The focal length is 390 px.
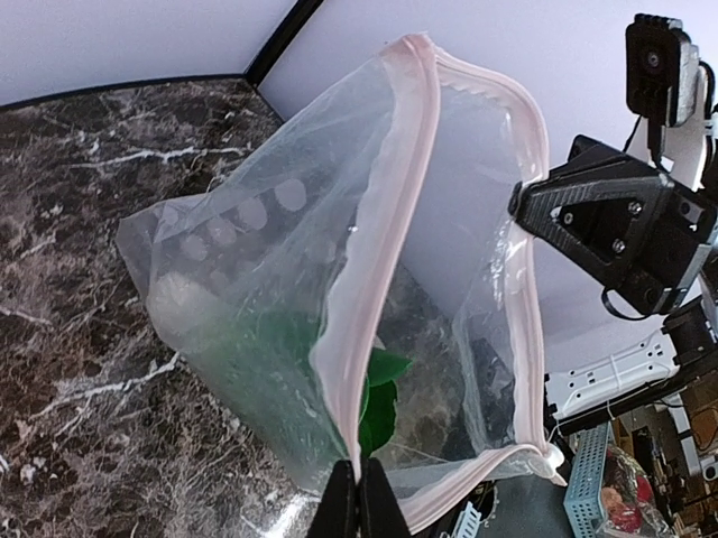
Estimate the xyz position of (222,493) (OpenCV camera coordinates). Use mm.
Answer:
(-115, 202, 296)

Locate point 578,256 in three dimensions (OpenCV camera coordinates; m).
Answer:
(0.108, -0.007, 0.159)

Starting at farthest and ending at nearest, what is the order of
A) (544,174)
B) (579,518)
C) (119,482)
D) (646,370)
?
(579,518) > (646,370) > (119,482) > (544,174)

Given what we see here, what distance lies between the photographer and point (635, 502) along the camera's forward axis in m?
0.545

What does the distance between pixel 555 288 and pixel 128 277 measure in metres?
0.669

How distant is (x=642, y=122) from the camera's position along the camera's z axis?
157 millimetres

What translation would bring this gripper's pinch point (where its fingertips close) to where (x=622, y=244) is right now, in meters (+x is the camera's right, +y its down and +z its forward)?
(0.130, -0.067, 0.063)

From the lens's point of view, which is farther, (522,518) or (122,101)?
(522,518)

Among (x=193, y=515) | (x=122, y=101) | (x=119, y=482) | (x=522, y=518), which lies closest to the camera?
(x=119, y=482)

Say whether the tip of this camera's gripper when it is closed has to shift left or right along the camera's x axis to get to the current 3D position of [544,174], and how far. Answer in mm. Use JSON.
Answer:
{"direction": "right", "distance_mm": 83}

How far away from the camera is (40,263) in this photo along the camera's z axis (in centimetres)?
28.3

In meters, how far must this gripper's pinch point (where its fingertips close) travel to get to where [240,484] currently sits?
0.283

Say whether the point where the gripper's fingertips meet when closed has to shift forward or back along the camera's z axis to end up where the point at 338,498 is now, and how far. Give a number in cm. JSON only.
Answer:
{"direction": "back", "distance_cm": 2.1}

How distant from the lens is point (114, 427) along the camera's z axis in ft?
0.873

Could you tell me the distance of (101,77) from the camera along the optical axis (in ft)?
1.417

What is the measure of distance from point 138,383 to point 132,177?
0.246m

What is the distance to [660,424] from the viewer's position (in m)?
2.882

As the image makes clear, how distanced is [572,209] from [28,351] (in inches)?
15.73

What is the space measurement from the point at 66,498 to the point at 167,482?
0.091 metres

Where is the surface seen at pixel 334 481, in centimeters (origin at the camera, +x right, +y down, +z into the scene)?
(-0.3, 4.7, 7.8)

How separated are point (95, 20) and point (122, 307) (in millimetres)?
368

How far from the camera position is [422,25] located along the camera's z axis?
559 mm

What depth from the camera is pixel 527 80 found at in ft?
1.694

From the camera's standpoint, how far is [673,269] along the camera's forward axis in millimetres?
141

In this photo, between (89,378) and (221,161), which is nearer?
(89,378)

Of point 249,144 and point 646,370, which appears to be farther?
point 249,144

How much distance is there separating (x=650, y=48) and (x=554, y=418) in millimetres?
477
